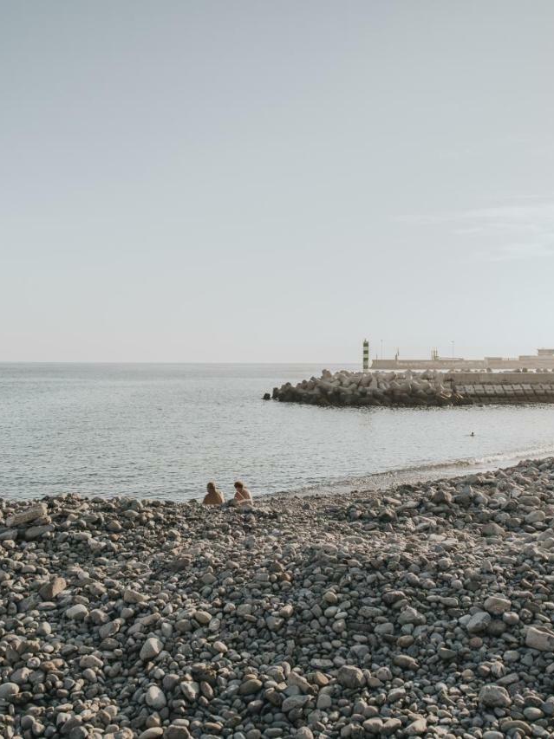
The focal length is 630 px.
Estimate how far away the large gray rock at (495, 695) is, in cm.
545.7
